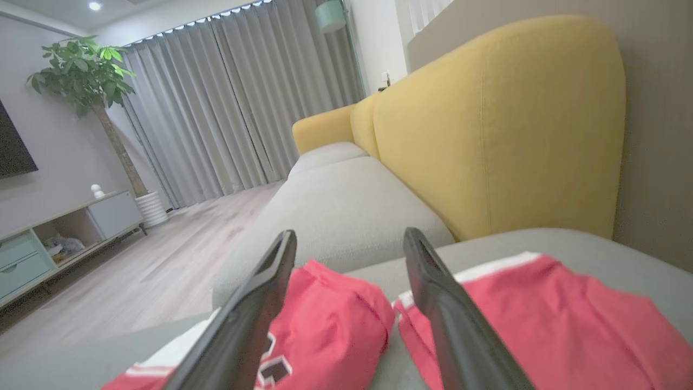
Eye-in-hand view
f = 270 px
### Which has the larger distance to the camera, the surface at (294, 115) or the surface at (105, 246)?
The surface at (294, 115).

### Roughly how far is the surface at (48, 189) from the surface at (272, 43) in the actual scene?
Around 2.64 m.

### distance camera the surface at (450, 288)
Around 0.08 m.

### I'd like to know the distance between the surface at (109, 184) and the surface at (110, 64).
Around 1.20 m.

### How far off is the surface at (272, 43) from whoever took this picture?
Around 3.13 m.

